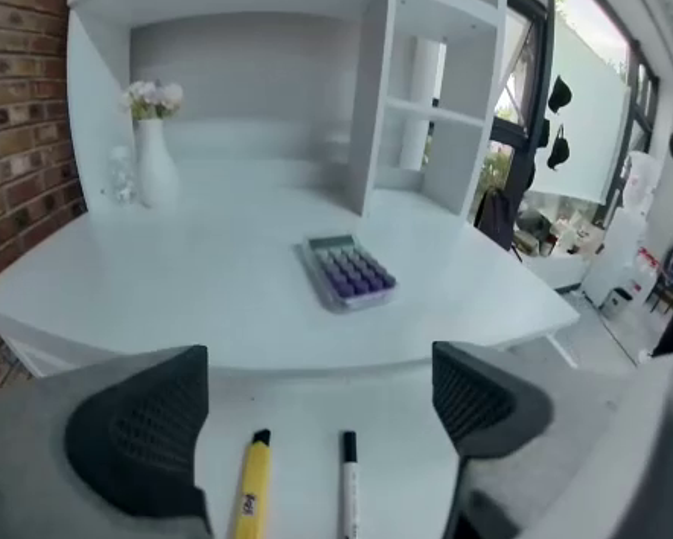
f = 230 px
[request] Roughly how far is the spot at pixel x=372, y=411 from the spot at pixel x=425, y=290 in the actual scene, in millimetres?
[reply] 181
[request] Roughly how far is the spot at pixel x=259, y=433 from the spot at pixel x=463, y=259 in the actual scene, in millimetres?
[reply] 415
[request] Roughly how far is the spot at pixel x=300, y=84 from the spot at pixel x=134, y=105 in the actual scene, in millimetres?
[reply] 466
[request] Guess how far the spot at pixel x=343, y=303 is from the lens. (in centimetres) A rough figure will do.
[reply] 26
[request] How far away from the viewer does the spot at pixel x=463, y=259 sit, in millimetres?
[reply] 394
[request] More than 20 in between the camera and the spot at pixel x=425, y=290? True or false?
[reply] False.
